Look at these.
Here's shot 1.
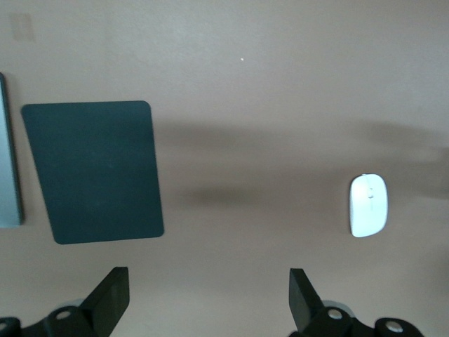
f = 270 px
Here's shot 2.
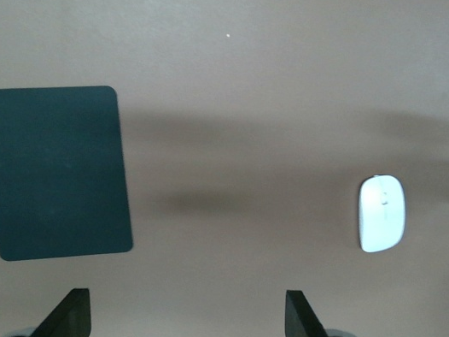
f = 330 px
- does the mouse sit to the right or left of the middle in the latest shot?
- Right
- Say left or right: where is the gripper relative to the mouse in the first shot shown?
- Left
